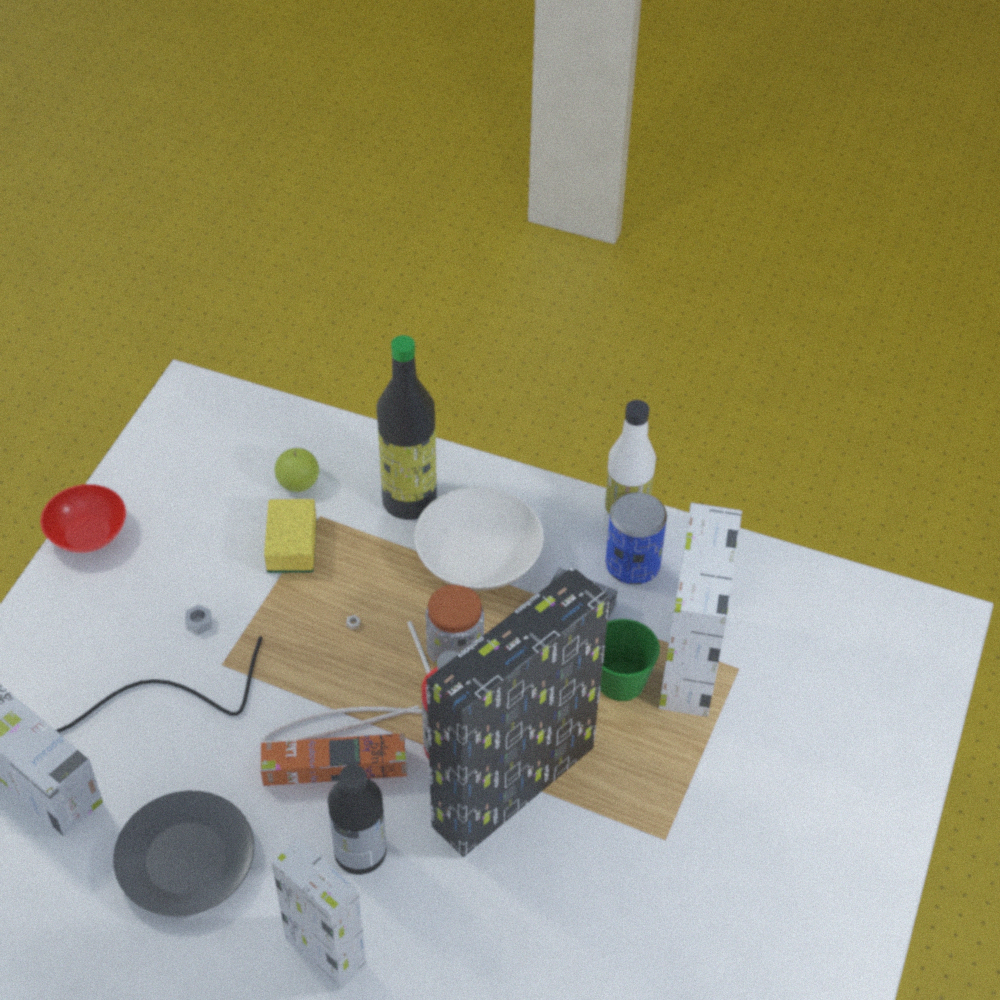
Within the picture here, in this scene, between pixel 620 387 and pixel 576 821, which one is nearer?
pixel 576 821

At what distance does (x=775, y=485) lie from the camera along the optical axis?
3.206 m

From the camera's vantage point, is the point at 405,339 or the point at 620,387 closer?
the point at 405,339

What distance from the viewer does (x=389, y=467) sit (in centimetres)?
228.1

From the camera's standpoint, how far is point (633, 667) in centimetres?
219.7

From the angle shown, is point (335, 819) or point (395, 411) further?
point (395, 411)

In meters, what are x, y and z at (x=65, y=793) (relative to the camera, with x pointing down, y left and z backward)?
(0.338, 0.500, -1.991)

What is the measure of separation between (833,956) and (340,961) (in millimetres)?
556

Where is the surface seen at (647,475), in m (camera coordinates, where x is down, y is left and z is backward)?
(-0.032, -0.191, -2.241)

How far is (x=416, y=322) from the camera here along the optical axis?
346.7 centimetres

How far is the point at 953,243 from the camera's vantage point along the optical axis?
143.24 inches

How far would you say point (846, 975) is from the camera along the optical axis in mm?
1942

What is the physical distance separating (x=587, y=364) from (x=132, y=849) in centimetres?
164.9

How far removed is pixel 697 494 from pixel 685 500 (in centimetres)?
2.7

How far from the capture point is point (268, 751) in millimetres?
2076

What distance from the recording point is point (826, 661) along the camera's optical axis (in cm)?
221.4

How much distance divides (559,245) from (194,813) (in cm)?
187.2
